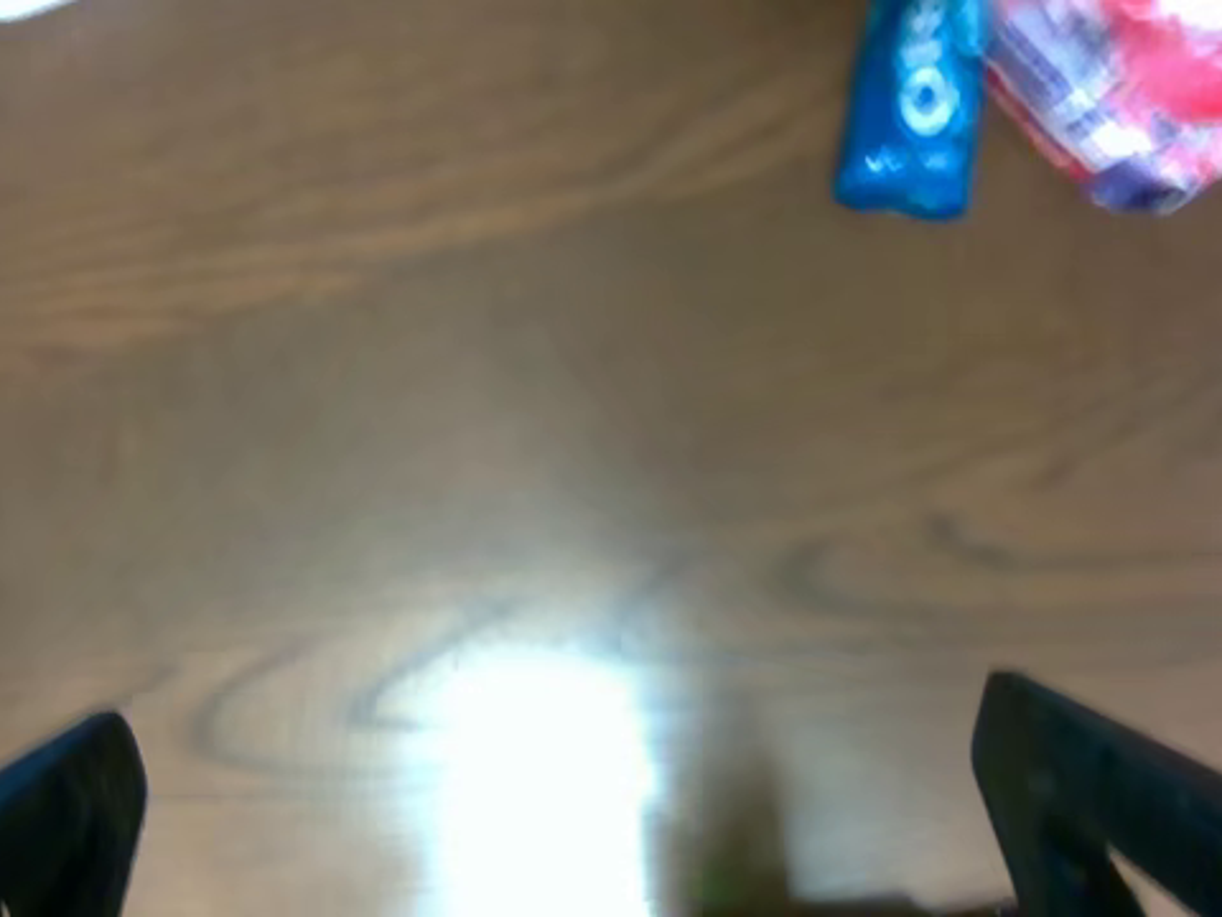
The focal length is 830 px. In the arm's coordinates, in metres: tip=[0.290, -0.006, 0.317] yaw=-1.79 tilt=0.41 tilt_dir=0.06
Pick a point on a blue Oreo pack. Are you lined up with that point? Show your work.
Blue Oreo pack: pixel (915, 87)
Where the gripper would land: (614, 504)
Gap right in the picture: about 0.132 m
Gap up in the picture: about 0.189 m
Picture right, in the arm's axes = (cos(yaw), sin(yaw)) = (cos(-1.79), sin(-1.79)) = (-0.217, -0.976)
Picture up, in the arm's axes = (-sin(yaw), cos(yaw)) = (0.976, -0.217)
Move = gap right * picture right + gap up * picture up = 0.132 * (-0.217, -0.976) + 0.189 * (0.976, -0.217) = (0.156, -0.170) m
Goal = tip + move = (0.290, -0.006) + (0.156, -0.170) = (0.446, -0.176) m
Length of the move = sqrt(0.156^2 + (-0.170)^2) = 0.231 m
Lined up (within 0.02 m)? 0.231 >= 0.02, so no
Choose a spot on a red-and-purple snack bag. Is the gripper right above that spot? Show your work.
Red-and-purple snack bag: pixel (1154, 87)
Where the gripper would land: (614, 504)
Gap right in the picture: about 0.215 m
Gap up in the picture: about 0.175 m
Picture right, in the arm's axes = (cos(yaw), sin(yaw)) = (cos(-1.79), sin(-1.79)) = (-0.217, -0.976)
Picture up, in the arm's axes = (-sin(yaw), cos(yaw)) = (0.976, -0.217)
Move = gap right * picture right + gap up * picture up = 0.215 * (-0.217, -0.976) + 0.175 * (0.976, -0.217) = (0.124, -0.248) m
Goal = tip + move = (0.290, -0.006) + (0.124, -0.248) = (0.414, -0.254) m
Length of the move = sqrt(0.124^2 + (-0.248)^2) = 0.277 m
Lined up (within 0.02 m)? 0.277 >= 0.02, so no
